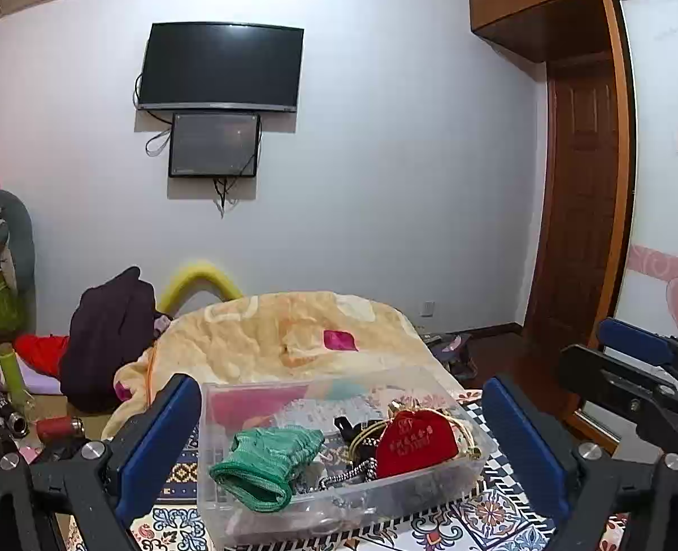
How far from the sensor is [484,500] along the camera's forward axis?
0.908 feet

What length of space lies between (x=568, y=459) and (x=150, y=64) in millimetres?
1720

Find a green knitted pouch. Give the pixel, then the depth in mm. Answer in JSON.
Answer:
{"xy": [266, 458], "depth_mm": 231}

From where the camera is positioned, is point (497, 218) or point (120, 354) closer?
point (120, 354)

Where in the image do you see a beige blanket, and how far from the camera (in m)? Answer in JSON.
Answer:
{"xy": [286, 332], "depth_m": 0.863}

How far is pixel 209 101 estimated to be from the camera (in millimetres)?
1301

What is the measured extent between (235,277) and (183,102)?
0.856m

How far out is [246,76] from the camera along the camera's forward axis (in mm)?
1323

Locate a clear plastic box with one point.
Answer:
(218, 514)

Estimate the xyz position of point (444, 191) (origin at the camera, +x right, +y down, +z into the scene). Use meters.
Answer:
(0.599, -0.481, 1.878)

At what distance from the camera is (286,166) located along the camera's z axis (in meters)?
1.562

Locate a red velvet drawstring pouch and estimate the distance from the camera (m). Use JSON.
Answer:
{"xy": [412, 441], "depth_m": 0.267}

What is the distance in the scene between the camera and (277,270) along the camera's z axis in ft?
5.515

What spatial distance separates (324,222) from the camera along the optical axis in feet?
5.562

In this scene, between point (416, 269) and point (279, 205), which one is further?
point (416, 269)

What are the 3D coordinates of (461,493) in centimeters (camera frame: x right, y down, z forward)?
(12.1, 21.4, 27.8)

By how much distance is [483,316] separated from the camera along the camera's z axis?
2250 mm

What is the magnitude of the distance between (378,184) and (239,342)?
1200mm

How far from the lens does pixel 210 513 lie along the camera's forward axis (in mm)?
191

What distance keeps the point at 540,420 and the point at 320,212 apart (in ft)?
5.350

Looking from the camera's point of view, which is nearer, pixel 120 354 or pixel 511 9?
pixel 120 354
